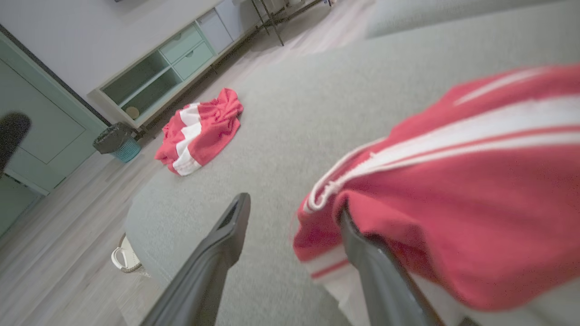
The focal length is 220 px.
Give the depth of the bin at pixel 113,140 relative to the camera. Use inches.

Approximately 63.2 in.

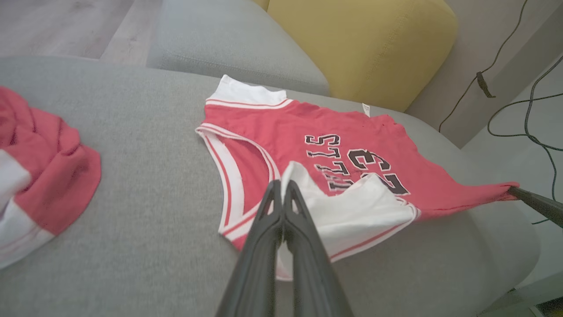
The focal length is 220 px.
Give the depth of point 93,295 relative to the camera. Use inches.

Approximately 5.8 in.

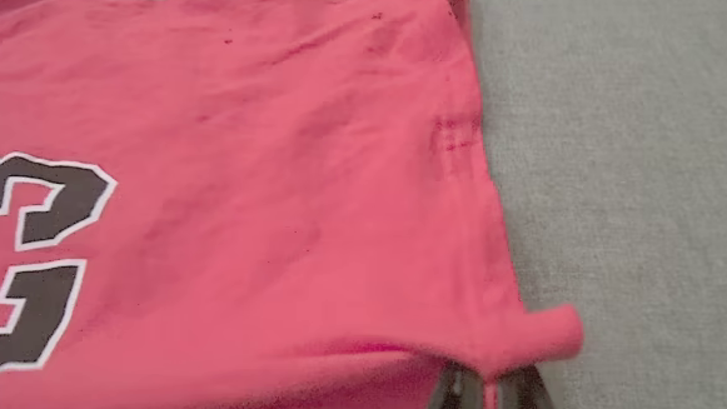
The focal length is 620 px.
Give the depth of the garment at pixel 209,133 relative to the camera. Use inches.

Approximately 10.6 in.

